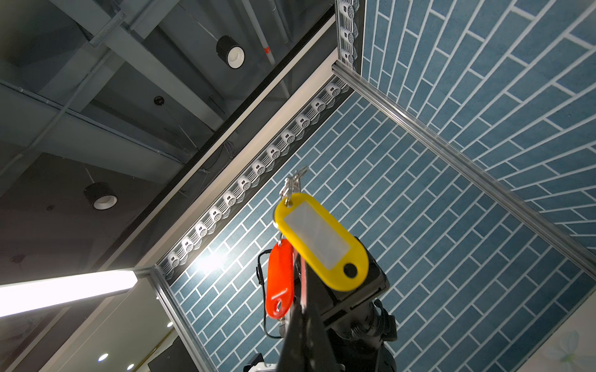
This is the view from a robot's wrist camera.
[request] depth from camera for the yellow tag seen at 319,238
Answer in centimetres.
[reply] About 15.5 cm from the camera.
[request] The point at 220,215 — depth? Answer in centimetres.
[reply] It's roughly 78.9 cm from the lens.
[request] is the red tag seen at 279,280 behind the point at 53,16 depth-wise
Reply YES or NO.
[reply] NO.
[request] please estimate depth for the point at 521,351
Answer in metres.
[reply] 0.548 m from the camera.
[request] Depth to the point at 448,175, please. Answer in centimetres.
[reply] I'd estimate 66.1 cm.
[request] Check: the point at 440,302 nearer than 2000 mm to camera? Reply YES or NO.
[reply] YES.
